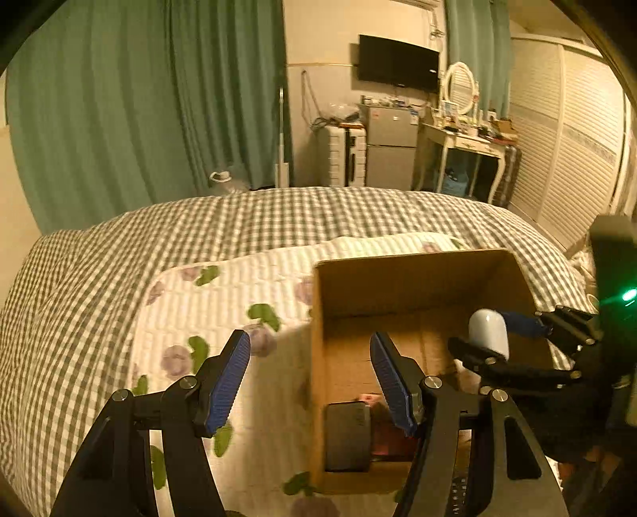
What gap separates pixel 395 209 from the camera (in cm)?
43.6

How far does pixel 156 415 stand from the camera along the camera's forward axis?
58mm

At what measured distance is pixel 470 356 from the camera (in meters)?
0.134

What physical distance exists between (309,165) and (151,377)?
2035 mm

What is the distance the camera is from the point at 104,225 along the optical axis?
0.461m

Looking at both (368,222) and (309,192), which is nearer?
(368,222)

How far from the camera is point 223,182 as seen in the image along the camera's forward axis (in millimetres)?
1383

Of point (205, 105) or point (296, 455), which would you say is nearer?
point (296, 455)

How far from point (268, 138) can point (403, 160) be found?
3.671 feet

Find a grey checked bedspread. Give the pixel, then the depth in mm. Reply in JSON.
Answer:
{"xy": [279, 214], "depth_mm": 432}

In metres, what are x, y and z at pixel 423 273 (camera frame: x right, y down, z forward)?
(0.115, 0.001, 0.228)

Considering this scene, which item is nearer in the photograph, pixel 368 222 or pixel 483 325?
pixel 483 325

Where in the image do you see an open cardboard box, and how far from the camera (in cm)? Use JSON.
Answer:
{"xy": [406, 274], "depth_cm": 22.9}

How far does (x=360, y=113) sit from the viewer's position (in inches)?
56.58

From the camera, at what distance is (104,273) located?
12.20 inches

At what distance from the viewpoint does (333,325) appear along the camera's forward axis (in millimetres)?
286

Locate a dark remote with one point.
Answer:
(458, 492)

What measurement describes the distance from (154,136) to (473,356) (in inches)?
72.91

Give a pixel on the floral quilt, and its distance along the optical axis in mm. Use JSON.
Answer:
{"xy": [222, 302], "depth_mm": 308}

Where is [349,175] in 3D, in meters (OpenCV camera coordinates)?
(0.290, -0.695, 1.663)

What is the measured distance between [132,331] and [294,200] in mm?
362
